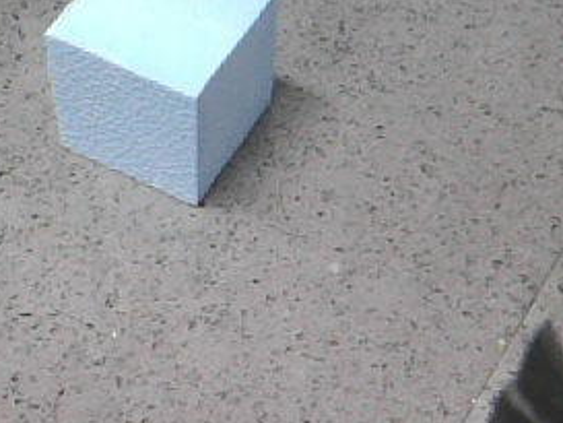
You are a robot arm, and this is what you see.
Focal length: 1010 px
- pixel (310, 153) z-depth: 0.388 m
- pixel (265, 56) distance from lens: 0.367 m
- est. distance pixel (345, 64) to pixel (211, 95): 0.100 m
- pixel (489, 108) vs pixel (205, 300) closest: Pixel (205, 300)
